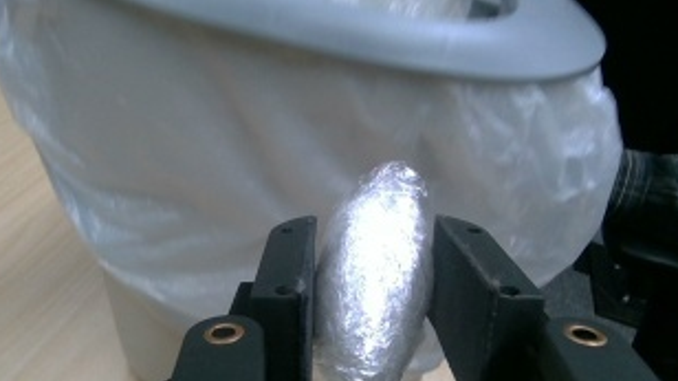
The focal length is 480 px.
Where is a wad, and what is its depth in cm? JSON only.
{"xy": [373, 281], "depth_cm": 9.2}
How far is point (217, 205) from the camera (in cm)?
16.3
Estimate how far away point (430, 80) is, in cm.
12.9
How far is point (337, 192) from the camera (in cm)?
15.4
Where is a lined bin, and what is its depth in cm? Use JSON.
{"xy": [307, 104], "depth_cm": 13.6}
